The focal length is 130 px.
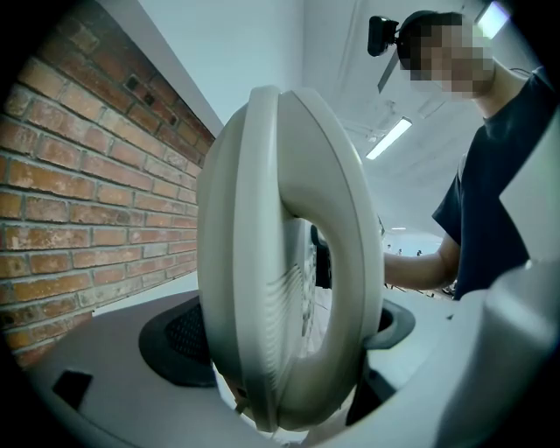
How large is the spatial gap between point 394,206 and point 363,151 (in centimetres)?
245.8

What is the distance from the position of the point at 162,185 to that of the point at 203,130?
0.985 ft

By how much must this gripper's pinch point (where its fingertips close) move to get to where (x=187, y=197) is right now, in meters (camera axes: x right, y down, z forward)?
(-0.426, -0.163, 0.400)

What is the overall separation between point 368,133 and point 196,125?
7.581ft

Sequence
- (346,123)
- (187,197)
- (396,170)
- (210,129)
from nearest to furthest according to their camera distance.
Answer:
(210,129)
(187,197)
(346,123)
(396,170)

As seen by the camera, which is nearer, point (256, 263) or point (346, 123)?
point (256, 263)

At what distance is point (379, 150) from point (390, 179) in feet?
5.29

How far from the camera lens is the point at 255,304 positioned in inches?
1.84

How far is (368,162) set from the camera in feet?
9.54

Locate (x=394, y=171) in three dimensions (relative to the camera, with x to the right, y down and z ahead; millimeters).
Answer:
(3029, -1354, 2824)

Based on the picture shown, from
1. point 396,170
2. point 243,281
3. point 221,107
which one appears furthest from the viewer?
point 396,170

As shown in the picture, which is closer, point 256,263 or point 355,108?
point 256,263

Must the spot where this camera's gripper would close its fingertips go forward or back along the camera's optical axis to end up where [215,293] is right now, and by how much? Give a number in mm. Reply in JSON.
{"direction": "back", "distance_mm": 59}

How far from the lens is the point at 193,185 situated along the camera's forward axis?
1.730 feet

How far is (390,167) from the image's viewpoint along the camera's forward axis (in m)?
2.76

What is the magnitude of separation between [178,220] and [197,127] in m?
0.40

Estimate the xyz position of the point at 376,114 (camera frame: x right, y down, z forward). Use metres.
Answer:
(1.336, -1.526, 1.316)

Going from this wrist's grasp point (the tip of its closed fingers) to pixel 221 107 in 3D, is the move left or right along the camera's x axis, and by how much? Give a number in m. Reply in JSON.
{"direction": "left", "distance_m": 0.219}

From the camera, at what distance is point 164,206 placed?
395 millimetres

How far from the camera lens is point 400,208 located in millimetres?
3598

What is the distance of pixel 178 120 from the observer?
0.33m

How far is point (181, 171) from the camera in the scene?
0.44 m

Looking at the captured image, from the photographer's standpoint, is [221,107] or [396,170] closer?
[221,107]

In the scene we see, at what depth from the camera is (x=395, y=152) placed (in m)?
2.20

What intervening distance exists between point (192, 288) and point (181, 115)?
70.8 centimetres

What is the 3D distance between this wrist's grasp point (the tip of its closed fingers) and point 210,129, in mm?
623

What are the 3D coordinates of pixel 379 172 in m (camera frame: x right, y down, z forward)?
(2.649, -1.341, 3.017)
